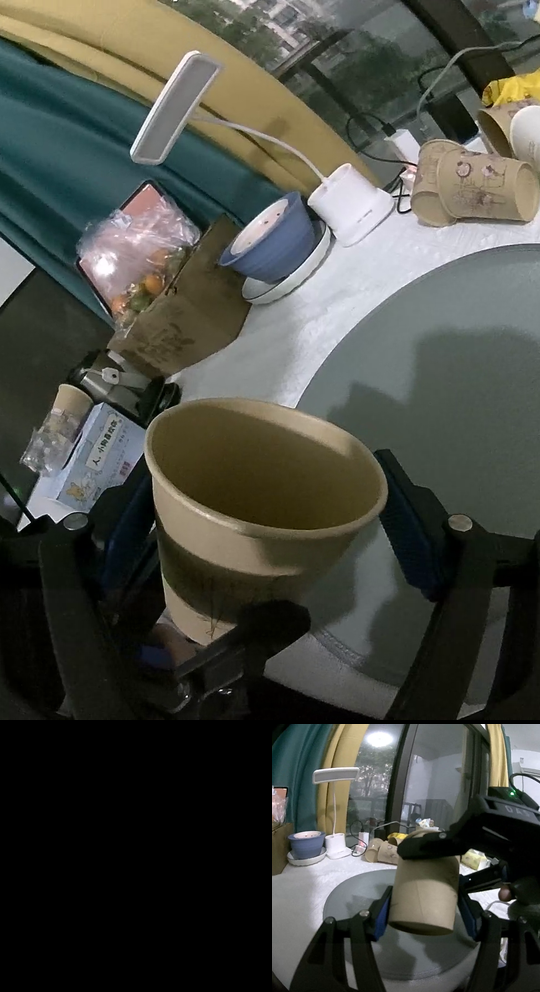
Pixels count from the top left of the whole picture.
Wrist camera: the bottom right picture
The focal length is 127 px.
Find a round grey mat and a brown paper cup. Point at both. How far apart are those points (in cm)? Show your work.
Round grey mat: at (351, 899), depth ≈ 21.3 cm
Brown paper cup: at (425, 895), depth ≈ 8.6 cm
Difference in the image plane ≈ 15.9 cm
Depth difference = 21.3 − 8.6 = 12.7 cm
Distance = √(difference in the image plane² + depth difference²) = √(15.9² + 12.7²) = 20.3 cm
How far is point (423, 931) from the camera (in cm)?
9.0
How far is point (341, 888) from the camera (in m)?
0.24
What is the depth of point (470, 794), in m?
1.13
